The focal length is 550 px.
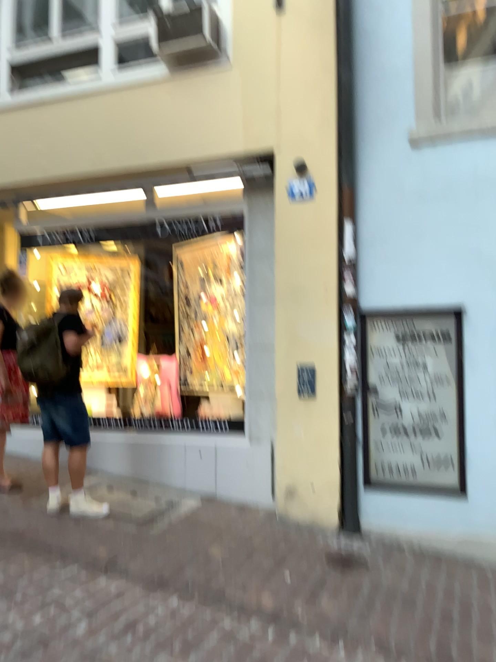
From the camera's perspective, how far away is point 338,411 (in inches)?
164

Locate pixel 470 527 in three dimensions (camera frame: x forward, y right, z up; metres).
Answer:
(3.84, 1.56, -1.42)

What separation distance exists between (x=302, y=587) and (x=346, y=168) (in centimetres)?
301

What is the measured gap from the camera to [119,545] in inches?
147

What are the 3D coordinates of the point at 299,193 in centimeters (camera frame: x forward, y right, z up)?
(439, 42, 103)

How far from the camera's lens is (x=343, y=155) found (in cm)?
429

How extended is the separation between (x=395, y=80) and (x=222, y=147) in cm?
148

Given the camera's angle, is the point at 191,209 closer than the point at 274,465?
No

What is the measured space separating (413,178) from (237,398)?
229 centimetres

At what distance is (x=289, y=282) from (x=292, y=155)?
3.37 feet

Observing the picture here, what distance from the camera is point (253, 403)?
4.66 m

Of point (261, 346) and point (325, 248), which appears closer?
point (325, 248)

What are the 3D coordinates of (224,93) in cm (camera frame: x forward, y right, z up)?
(467, -19, 195)

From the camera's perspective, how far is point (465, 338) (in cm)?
392

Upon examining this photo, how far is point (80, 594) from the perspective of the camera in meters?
2.99

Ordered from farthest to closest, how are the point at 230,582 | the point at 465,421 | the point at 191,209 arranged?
the point at 191,209
the point at 465,421
the point at 230,582

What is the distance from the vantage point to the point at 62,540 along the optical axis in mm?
3689

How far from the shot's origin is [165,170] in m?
4.78

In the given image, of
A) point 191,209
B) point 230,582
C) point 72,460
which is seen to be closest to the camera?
point 230,582

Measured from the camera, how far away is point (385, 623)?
3.10 meters

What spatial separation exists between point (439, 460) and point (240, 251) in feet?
7.58

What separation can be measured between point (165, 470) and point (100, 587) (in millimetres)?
1760

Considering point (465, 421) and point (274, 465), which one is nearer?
point (465, 421)
